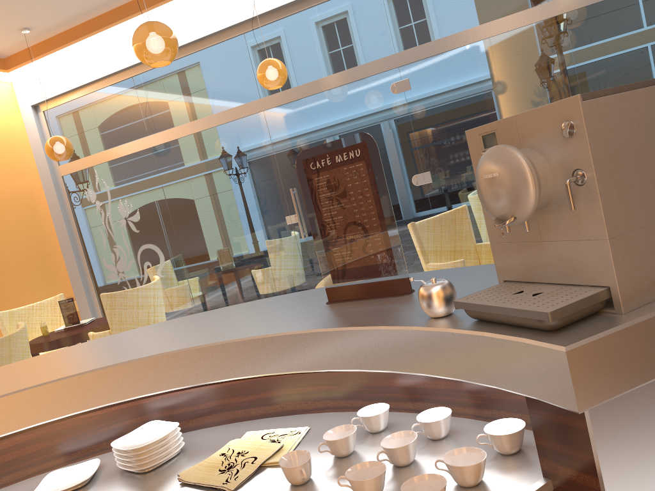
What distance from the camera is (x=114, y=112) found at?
7.29m

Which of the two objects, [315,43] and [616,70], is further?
[315,43]

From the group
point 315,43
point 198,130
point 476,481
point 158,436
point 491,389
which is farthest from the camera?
point 198,130

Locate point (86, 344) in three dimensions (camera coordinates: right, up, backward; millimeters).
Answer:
(-797, -326, -1872)

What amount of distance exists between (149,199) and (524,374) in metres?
7.00

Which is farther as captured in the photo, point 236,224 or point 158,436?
point 236,224

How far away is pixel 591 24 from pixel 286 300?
16.1 ft

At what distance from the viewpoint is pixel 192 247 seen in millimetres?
7225

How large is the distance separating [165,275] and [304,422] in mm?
6304

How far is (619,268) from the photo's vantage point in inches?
34.0

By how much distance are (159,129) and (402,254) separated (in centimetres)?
631

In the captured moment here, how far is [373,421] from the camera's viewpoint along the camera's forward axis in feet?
4.29

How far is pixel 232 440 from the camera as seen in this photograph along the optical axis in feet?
4.91

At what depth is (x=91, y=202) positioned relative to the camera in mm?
7657

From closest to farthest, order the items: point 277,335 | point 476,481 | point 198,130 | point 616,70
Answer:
1. point 476,481
2. point 277,335
3. point 616,70
4. point 198,130

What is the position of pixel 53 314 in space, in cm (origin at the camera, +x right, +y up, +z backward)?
(-319, -81, -660)

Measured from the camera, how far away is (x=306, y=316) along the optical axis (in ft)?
4.70

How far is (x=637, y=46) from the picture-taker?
17.0 feet

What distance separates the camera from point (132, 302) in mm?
5118

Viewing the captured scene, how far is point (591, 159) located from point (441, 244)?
13.2ft

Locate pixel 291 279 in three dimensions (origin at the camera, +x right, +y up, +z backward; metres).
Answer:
(-0.43, -0.40, -6.82)

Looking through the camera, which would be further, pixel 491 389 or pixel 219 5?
pixel 219 5

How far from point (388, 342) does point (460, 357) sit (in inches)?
7.0
